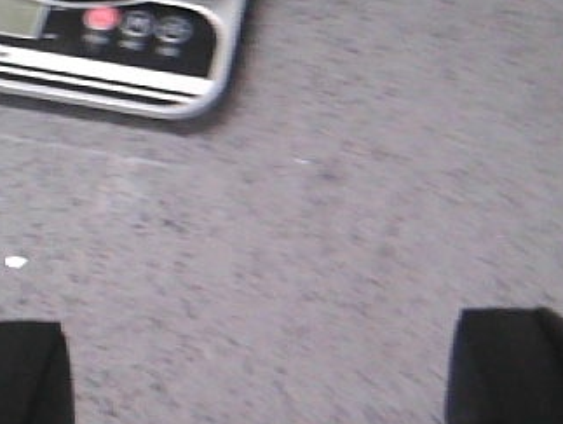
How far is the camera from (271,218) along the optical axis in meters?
0.320

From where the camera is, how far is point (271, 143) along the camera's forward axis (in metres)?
0.334

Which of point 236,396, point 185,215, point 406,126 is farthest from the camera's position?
point 406,126

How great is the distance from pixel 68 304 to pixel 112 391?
0.116ft

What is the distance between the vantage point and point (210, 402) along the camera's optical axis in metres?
0.290

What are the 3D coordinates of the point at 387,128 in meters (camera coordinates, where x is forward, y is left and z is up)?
(0.339, -0.042, 0.033)

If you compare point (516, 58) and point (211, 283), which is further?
point (516, 58)

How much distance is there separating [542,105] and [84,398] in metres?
0.208

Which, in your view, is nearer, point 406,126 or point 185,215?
point 185,215

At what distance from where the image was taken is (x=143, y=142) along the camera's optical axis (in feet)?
1.092

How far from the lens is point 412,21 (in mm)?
364

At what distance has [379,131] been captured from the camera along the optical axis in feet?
1.111

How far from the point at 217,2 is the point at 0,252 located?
12.7 centimetres

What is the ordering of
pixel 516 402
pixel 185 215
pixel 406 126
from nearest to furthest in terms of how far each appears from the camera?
1. pixel 516 402
2. pixel 185 215
3. pixel 406 126

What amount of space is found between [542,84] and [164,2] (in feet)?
0.513

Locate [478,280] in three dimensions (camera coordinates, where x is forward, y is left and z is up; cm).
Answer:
(31.2, -7.0, -2.4)

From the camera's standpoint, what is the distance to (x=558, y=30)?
36.4 cm

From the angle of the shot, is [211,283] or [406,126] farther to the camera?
[406,126]

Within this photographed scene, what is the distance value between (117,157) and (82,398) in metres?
0.092

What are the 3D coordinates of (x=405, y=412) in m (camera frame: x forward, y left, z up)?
(0.291, -0.040, -0.065)

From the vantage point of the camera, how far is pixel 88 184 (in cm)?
32.4

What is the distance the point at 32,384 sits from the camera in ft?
0.307

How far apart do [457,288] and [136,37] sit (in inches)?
6.01
